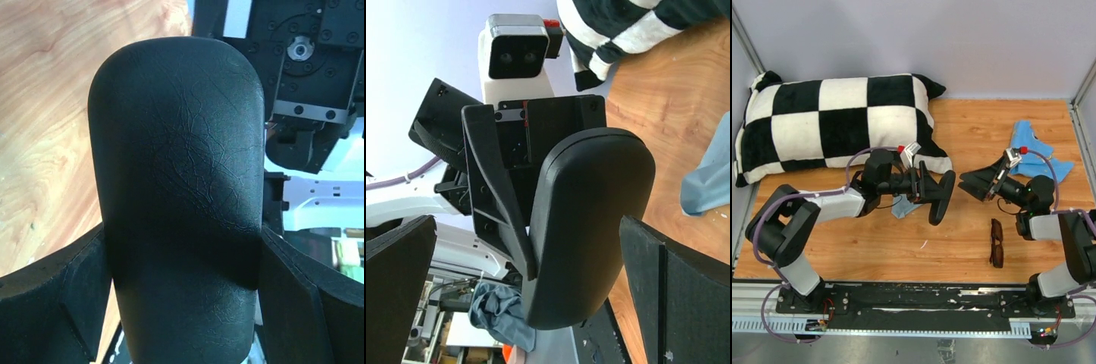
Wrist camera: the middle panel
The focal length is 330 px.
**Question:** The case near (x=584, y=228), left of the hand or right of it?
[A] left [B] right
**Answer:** B

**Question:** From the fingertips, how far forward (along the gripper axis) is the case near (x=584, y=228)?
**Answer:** 7 mm.

